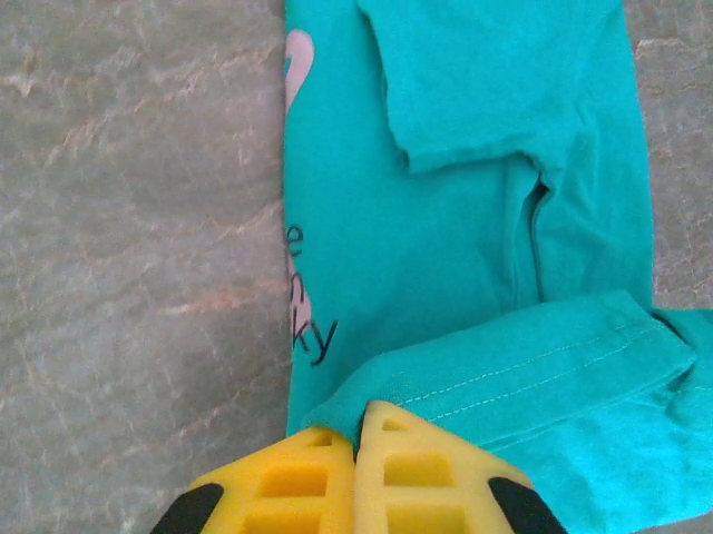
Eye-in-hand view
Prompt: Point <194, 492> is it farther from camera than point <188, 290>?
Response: No

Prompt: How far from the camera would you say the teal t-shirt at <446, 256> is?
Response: 0.213 metres

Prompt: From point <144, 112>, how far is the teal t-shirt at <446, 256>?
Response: 0.155 metres

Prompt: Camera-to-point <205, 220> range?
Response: 0.200 metres

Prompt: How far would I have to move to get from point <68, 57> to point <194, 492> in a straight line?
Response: 0.207 metres

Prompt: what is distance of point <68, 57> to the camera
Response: 0.191 metres

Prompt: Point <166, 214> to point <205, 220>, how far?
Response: 0.017 metres

